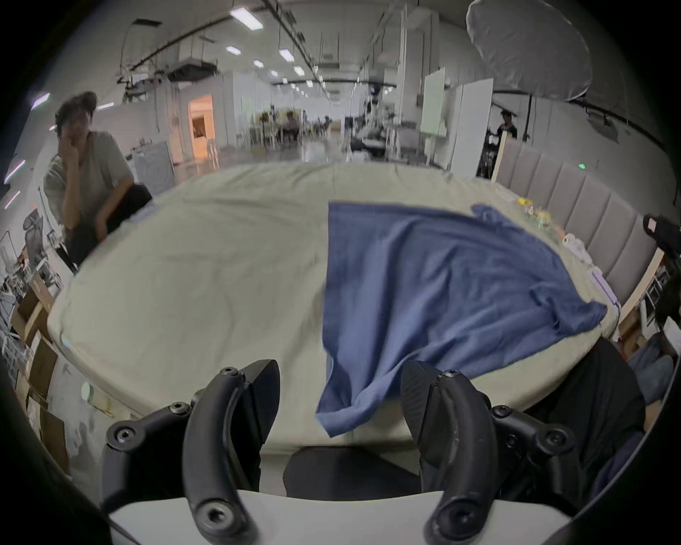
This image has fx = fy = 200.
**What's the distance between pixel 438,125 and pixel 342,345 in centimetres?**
416.4 centimeters

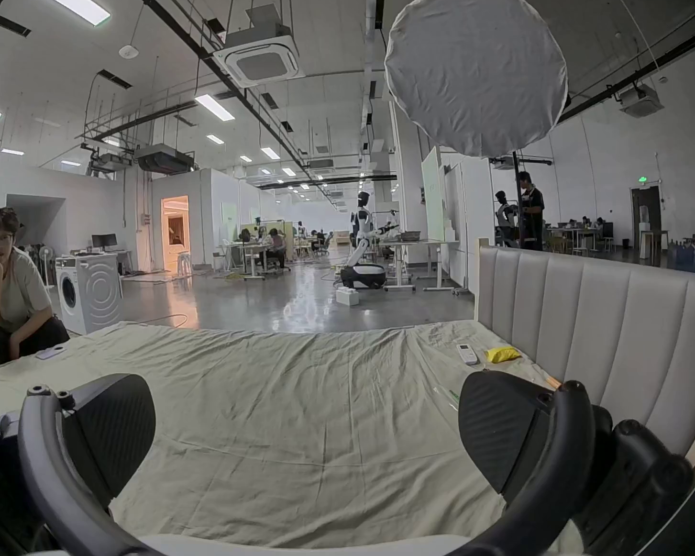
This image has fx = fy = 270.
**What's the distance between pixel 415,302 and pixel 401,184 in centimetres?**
348.9 centimeters

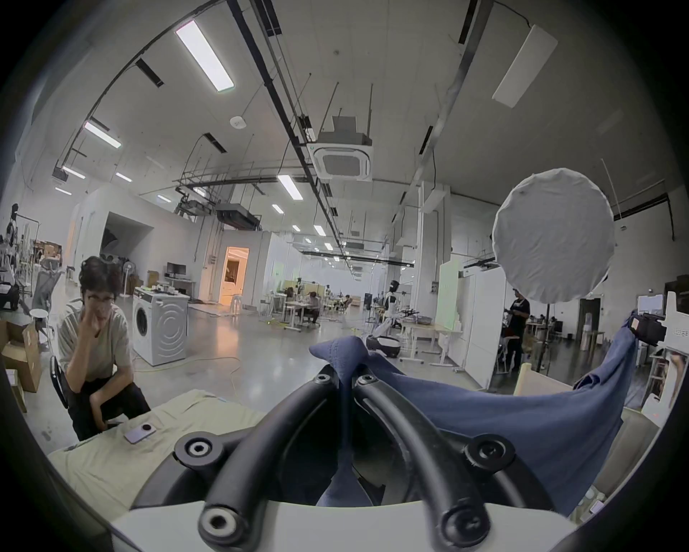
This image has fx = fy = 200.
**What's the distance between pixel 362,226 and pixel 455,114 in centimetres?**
577.7 centimeters

